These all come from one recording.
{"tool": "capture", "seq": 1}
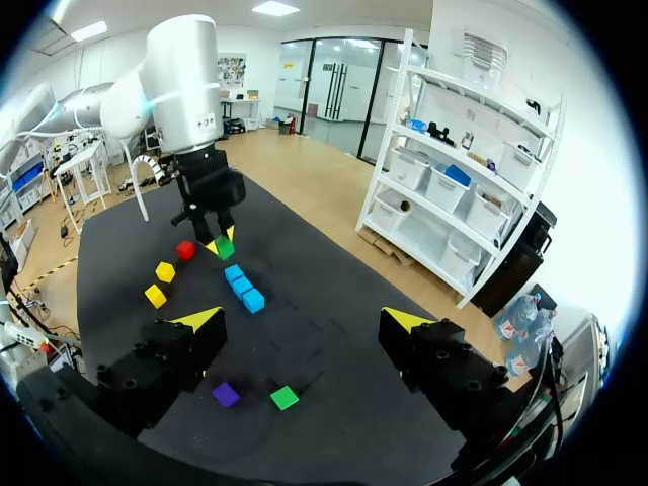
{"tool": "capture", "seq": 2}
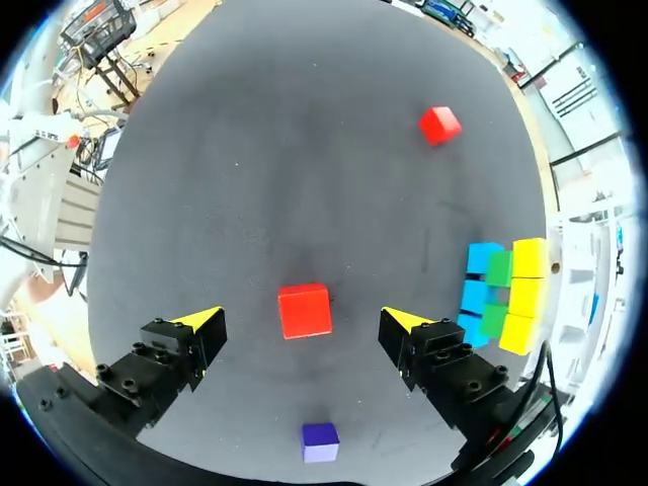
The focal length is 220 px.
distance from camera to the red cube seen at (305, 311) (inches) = 5
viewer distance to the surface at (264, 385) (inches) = 6
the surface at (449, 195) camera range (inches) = 7
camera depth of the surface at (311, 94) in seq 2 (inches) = 7
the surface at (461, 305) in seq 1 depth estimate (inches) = 51
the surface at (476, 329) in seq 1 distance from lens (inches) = 45
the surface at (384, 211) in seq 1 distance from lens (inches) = 63
